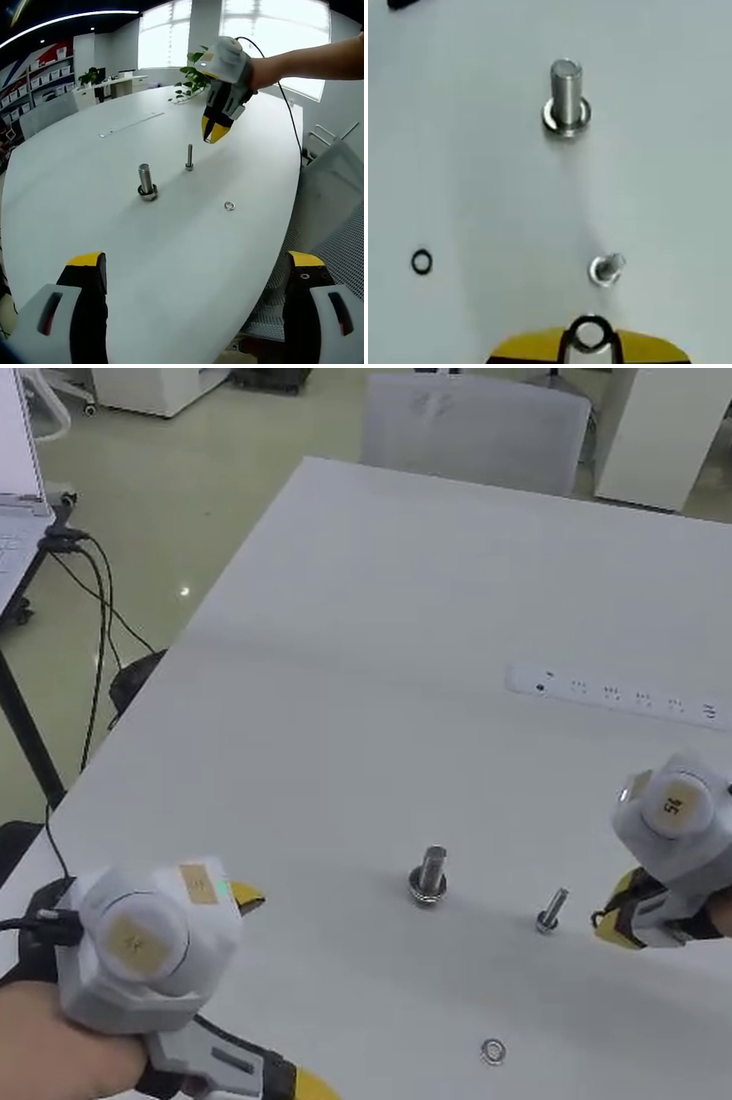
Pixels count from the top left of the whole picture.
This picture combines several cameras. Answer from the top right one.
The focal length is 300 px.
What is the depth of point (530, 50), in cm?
25.1
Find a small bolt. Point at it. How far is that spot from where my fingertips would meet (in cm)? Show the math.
Where the fingertips would meet: at (587, 338), depth ≈ 12.5 cm
Small bolt: at (607, 267), depth ≈ 19.5 cm
Ahead = object depth − fingertip depth = 19.5 − 12.5 = 7.0 cm
Right of the fingertips ≈ 1.5 cm
Down from the fingertips ≈ -1.9 cm
Distance = √(ahead² + right² + down²) = √(7.0² + 1.5² + (-1.9)²) = 7.4 cm
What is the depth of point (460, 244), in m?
0.197
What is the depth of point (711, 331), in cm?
18.2
